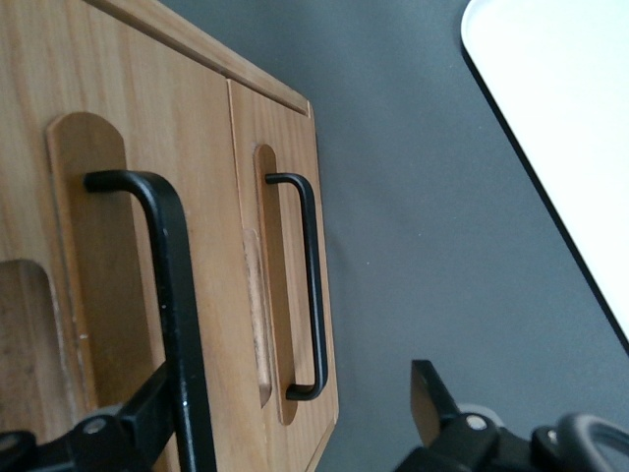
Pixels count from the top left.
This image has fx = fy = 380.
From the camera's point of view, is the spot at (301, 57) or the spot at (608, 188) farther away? the spot at (301, 57)
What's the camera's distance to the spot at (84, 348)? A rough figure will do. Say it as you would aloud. one hundred twenty-five millimetres
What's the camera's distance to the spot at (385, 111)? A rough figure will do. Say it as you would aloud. three hundred sixty-eight millimetres
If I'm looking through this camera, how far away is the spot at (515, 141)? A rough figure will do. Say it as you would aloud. three hundred thirty-three millimetres
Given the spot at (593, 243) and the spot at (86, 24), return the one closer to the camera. the spot at (86, 24)
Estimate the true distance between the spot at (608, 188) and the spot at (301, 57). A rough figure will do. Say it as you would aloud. three hundred seven millimetres
